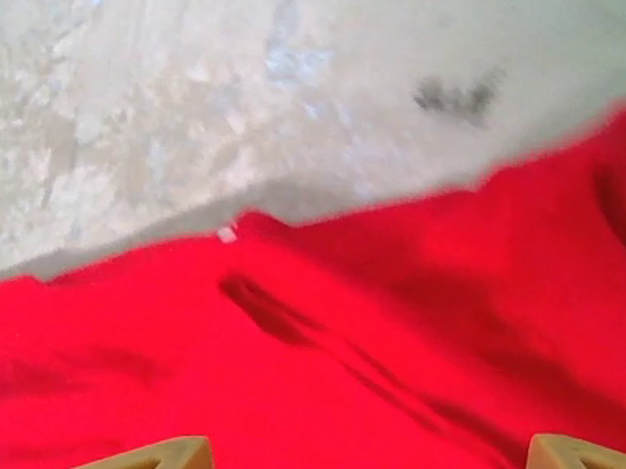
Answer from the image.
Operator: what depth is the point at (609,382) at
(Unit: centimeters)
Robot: 17.0
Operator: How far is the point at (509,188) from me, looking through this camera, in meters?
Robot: 0.190
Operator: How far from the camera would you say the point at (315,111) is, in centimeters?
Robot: 25.0
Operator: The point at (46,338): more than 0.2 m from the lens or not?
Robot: yes
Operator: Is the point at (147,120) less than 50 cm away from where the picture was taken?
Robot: yes
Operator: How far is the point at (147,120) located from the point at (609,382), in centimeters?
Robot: 22.2
